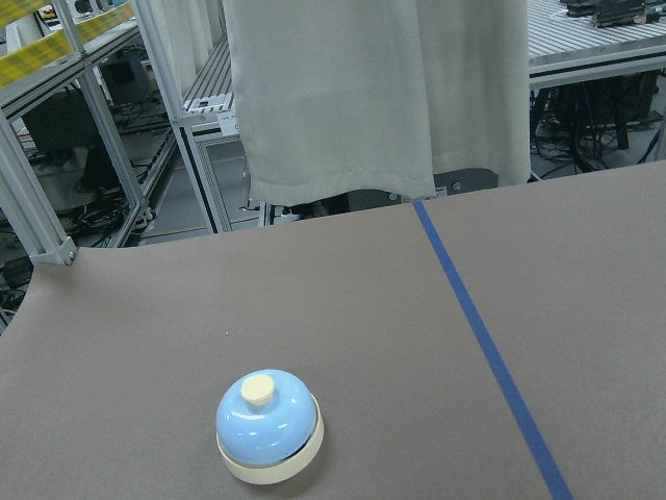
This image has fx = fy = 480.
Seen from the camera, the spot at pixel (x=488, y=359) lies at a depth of 0.338 metres.
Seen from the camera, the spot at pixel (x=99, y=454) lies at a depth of 0.319 metres.
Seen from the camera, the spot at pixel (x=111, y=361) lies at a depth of 0.395 metres.
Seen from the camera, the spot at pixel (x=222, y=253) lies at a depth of 0.510 metres.
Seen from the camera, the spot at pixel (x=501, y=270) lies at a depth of 0.416 metres.
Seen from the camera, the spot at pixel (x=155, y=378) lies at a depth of 0.371 metres.
